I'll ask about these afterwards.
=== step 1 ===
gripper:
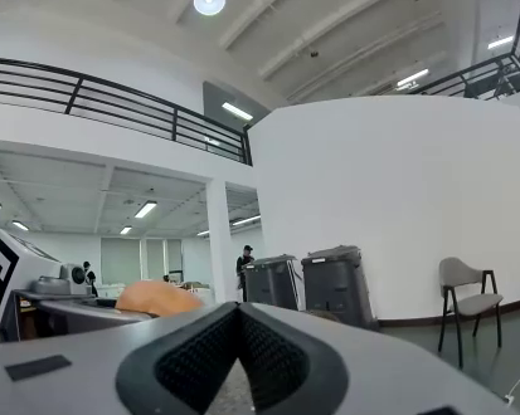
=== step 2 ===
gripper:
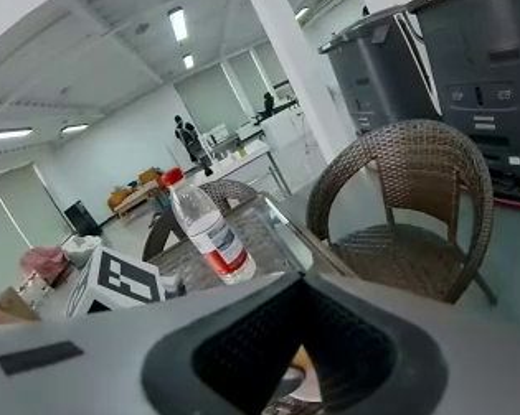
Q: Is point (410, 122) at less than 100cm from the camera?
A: Yes
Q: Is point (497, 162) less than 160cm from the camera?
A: Yes
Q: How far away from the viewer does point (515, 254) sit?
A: Roughly 66cm.
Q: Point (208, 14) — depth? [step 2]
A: I'd say 325cm.
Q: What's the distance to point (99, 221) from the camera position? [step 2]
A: 581cm, roughly.
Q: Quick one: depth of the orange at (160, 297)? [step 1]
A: Approximately 11cm.
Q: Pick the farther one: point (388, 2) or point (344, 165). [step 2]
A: It's point (388, 2).
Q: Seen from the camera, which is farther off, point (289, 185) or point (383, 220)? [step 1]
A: That's point (289, 185).
